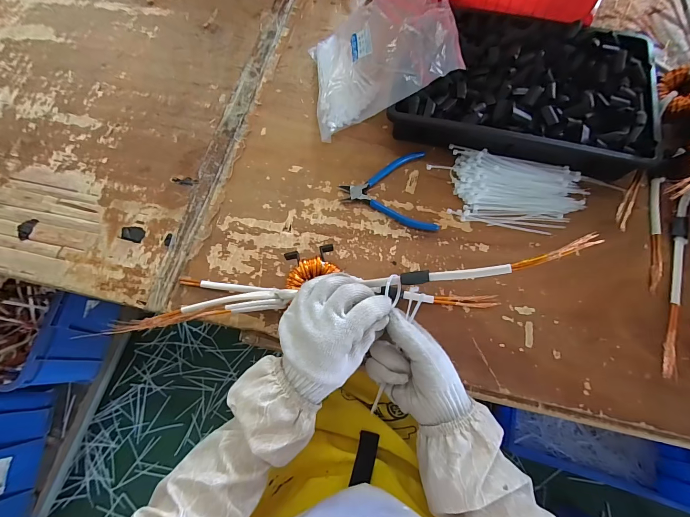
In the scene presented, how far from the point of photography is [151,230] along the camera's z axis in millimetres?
458

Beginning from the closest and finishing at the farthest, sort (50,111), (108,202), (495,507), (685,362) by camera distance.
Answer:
(495,507)
(685,362)
(108,202)
(50,111)

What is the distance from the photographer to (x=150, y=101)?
543mm

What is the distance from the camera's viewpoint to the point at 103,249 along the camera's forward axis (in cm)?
45.1

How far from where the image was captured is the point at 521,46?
488 millimetres

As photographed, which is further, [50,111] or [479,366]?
[50,111]

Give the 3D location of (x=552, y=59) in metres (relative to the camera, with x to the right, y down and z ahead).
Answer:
(0.315, -0.302, 0.487)

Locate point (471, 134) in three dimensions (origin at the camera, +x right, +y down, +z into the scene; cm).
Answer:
(18.4, -18.1, 46.6)

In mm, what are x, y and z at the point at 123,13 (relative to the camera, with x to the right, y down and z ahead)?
(-429, -475, 621)

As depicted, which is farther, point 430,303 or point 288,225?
point 288,225

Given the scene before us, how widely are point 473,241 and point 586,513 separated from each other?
1045mm

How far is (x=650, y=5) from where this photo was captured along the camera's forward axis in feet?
1.967

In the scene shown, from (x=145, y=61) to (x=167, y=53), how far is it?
0.042 meters

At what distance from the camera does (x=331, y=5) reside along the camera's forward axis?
0.616 meters

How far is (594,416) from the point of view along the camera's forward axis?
1.262 feet

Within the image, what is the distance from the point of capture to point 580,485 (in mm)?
951

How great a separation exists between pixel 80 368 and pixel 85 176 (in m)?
0.676

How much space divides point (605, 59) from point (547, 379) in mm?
469

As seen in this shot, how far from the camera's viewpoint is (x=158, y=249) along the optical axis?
448 mm

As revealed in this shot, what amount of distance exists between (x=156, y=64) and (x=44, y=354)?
0.727 meters

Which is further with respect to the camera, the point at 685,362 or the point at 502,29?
the point at 502,29

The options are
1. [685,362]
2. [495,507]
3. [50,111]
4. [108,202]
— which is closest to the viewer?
[495,507]

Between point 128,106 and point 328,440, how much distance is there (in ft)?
2.016
